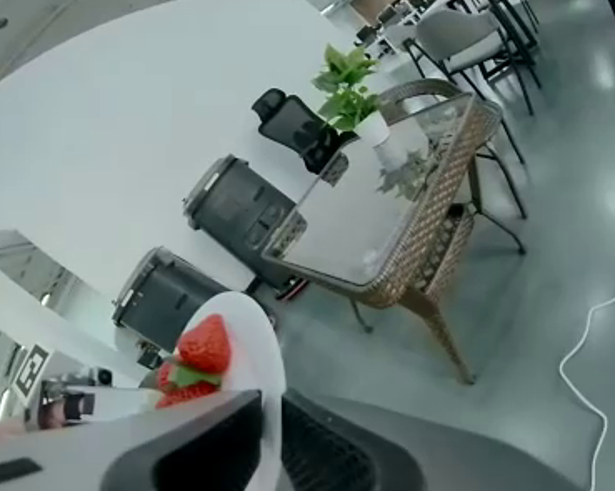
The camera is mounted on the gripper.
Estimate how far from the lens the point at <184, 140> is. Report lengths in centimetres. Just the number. 198.8
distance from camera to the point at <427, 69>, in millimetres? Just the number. 2444
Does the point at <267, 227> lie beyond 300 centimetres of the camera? no
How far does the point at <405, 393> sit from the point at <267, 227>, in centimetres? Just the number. 130.7
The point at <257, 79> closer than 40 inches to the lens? no
